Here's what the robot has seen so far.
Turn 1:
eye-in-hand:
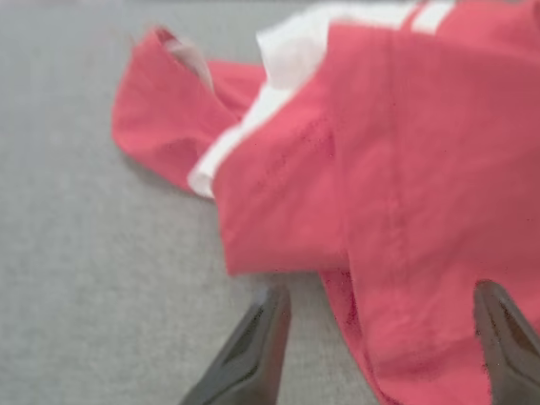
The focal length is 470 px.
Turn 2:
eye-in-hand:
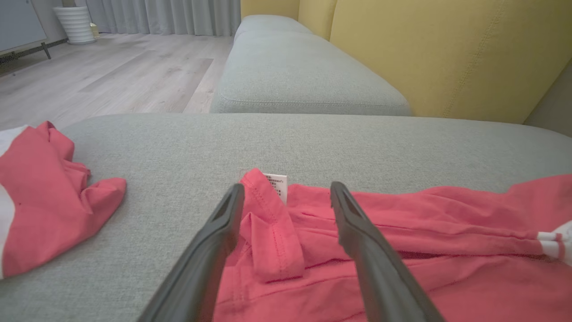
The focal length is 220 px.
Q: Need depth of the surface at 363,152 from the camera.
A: about 28.9 centimeters
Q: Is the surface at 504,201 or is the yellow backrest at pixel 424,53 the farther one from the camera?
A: the yellow backrest at pixel 424,53
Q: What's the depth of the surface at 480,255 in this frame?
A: about 16.1 centimeters
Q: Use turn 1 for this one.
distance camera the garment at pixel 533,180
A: about 12.2 centimeters
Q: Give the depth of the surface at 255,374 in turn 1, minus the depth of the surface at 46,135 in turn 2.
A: -14.9 centimeters
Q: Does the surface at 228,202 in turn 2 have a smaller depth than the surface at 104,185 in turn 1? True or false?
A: true
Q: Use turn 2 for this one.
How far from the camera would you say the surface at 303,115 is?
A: about 39.7 centimeters
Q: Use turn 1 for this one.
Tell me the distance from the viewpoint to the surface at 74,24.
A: about 33.0 centimeters
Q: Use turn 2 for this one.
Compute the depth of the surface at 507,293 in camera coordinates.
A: about 15.0 centimeters
